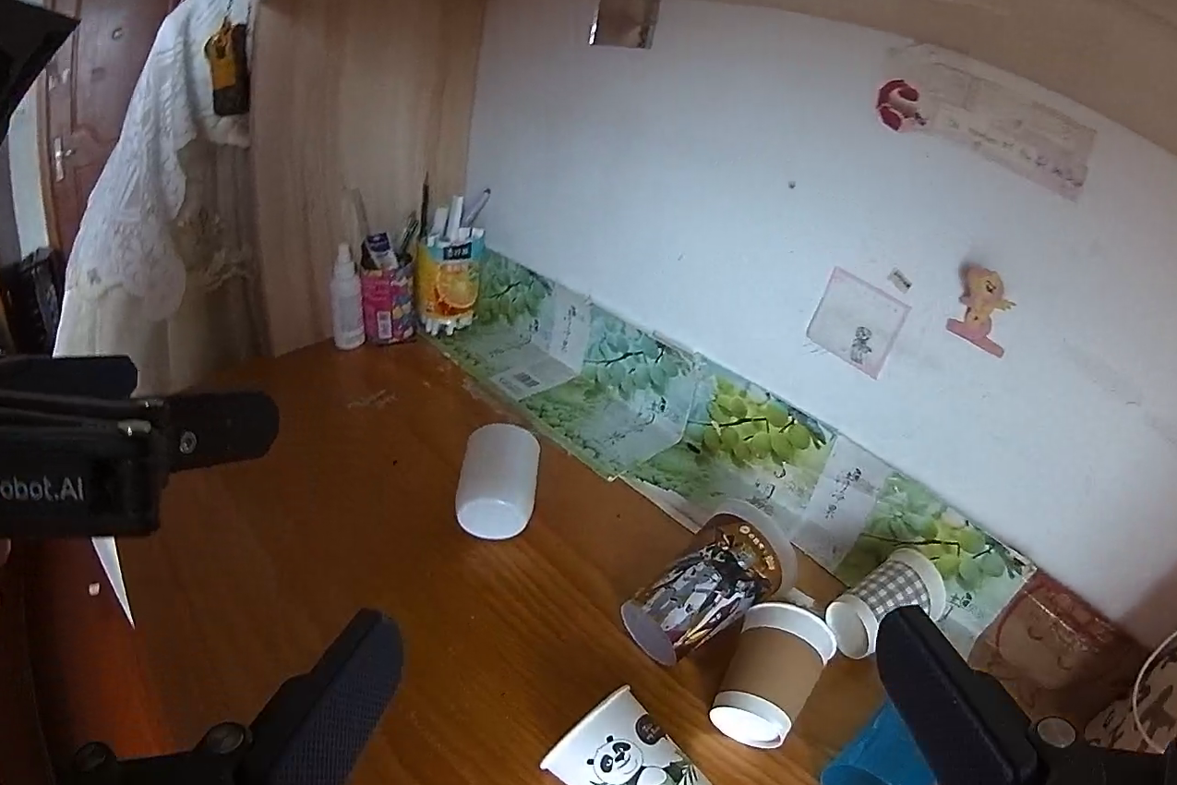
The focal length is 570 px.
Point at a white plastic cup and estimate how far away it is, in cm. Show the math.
Location: (502, 455)
Edges: (460, 477), (535, 486)
Span in the image = sqrt((535 - 460)^2 + (486 - 477)^2) = 76 px
Real span: about 6.1 cm
Depth = focal length * real span / span in the image = 570 * 6.1 / 76 = 45.8 cm
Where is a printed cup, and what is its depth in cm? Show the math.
Location: (738, 560)
Edges: (649, 654), (776, 524)
Span in the image = sqrt((776 - 649)^2 + (654 - 524)^2) = 182 px
Real span: about 12.8 cm
Depth = focal length * real span / span in the image = 570 * 12.8 / 182 = 40.1 cm
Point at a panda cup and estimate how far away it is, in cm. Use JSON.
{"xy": [615, 759], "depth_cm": 26.6}
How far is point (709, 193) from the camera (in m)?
0.467
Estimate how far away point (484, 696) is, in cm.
34.0
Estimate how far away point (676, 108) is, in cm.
45.0
